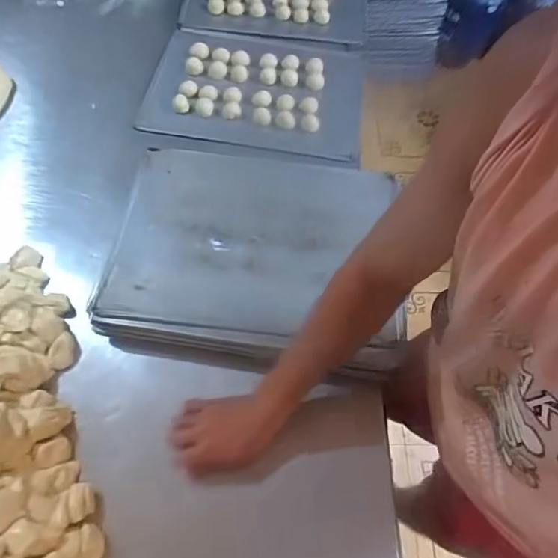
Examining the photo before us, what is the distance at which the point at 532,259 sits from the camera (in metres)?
0.274

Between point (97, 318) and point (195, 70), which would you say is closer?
point (97, 318)

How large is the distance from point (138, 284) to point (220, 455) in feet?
0.908

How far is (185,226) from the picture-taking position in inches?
28.55

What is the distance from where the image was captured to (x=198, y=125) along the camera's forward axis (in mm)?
894

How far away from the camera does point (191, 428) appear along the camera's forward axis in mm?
589

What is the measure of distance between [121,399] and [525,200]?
0.585 meters

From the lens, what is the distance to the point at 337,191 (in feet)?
2.569

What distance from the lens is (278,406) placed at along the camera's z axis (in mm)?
588

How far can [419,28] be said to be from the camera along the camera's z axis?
196.9 cm

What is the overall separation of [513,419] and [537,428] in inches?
1.17

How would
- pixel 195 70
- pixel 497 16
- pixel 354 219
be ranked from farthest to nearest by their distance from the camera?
pixel 497 16
pixel 195 70
pixel 354 219

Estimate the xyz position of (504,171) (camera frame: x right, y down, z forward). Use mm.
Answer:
(137, -65, 269)

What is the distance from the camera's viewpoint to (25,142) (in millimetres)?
855

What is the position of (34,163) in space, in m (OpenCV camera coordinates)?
(-0.460, -0.217, 0.830)

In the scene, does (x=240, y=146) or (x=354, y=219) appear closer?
(x=354, y=219)

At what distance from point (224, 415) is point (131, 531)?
0.185 metres

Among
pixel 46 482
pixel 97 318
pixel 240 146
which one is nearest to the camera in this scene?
pixel 46 482

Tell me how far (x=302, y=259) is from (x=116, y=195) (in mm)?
377

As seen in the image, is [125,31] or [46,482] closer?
[46,482]

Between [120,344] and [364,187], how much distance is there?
491 millimetres

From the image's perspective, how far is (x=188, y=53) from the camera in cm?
97.2

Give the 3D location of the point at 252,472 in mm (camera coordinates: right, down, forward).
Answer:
(-37, 269, 615)
